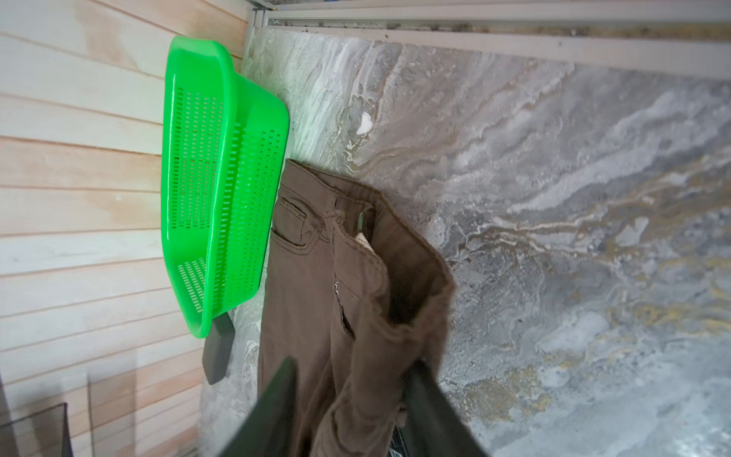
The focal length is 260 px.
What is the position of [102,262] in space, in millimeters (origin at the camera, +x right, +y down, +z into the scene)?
(-452, 65, 472)

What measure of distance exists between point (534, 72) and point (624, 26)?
0.045 meters

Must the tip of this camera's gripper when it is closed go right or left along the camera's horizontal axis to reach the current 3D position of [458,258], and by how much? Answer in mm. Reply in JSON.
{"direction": "right", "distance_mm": 86}

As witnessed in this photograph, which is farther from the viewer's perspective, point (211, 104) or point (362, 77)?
point (211, 104)

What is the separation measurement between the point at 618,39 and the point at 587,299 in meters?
0.137

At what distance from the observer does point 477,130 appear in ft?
0.603

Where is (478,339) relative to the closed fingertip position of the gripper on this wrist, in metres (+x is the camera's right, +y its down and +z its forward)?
(0.099, 0.030, 0.097)

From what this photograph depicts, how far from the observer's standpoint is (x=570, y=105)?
0.148 meters

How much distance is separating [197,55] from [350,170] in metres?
0.256

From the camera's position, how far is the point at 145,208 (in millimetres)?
478

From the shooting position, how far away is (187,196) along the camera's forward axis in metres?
0.491

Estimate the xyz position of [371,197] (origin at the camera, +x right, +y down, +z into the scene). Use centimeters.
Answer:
(2.3, -2.5, 24.7)

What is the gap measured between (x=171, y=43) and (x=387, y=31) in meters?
0.322

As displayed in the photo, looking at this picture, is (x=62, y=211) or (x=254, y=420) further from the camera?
(x=62, y=211)

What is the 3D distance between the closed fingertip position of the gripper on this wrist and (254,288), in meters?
0.361

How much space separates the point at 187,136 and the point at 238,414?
0.534m

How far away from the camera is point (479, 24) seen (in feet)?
0.647

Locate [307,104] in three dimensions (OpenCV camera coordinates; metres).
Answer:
(-0.051, -0.139, 0.317)

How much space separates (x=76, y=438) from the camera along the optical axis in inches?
23.13

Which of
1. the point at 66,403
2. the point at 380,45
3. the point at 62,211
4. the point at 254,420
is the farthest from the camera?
the point at 66,403

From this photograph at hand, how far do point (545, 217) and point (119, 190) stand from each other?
592 millimetres

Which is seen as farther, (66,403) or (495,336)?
(66,403)

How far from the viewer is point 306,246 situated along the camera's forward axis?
1.018ft

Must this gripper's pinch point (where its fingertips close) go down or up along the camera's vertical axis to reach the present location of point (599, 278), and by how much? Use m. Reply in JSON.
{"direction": "up", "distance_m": 0.022}

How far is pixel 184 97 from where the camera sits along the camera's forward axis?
1.383 ft

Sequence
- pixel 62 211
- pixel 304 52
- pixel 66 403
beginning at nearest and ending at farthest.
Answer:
pixel 304 52 < pixel 62 211 < pixel 66 403

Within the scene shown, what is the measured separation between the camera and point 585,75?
14.3 cm
